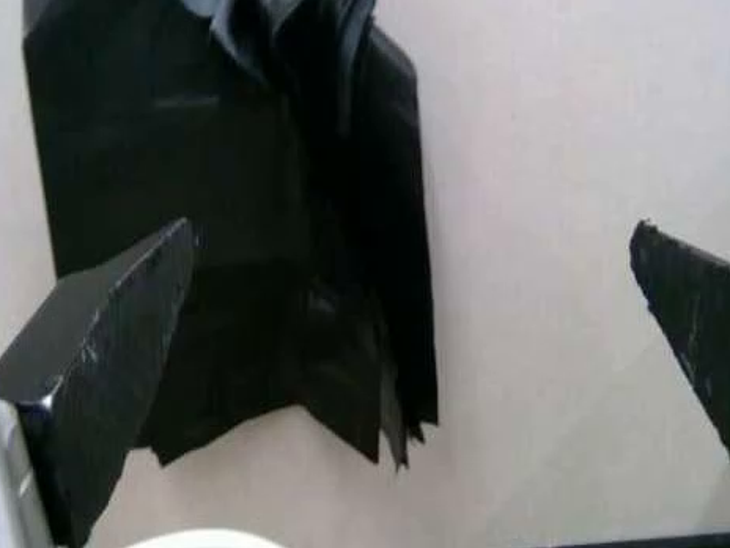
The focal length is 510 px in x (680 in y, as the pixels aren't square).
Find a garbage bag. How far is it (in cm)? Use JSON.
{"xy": [219, 85], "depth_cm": 41.6}
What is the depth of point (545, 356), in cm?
50.2
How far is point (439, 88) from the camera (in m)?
0.450
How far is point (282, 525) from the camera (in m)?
0.579
